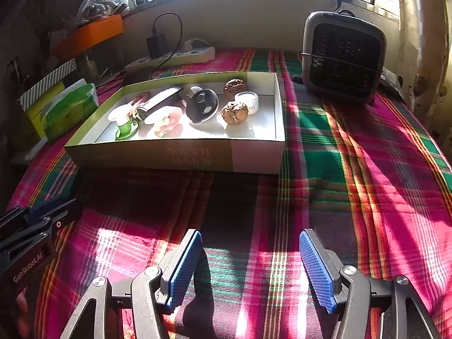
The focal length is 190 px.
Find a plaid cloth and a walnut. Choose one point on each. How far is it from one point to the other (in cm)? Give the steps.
Plaid cloth: pixel (363, 176), depth: about 15.6 cm
Walnut: pixel (235, 113), depth: about 18.1 cm
Gap across the image: about 13.5 cm
Depth gap = 18.1 - 15.6 = 2.5 cm
Total distance = sqrt(gap across the image^2 + depth gap^2) = sqrt(13.5^2 + 2.5^2) = 13.7 cm
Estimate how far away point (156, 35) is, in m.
0.333
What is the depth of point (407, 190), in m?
0.145
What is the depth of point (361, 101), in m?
0.227
